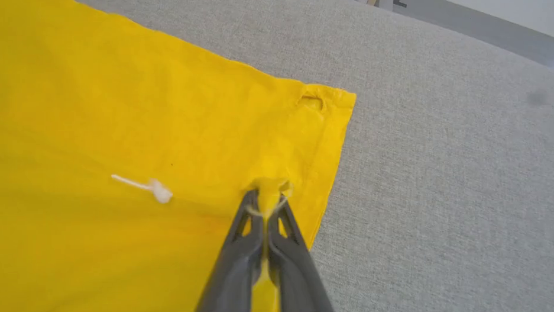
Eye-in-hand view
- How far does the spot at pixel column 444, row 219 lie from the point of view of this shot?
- 19.7 centimetres
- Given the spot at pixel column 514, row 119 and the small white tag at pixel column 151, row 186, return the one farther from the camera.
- The spot at pixel column 514, row 119
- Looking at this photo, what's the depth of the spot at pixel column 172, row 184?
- 17.2 centimetres
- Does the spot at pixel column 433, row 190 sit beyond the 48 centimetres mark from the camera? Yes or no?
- No
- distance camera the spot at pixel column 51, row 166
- 16.3 centimetres
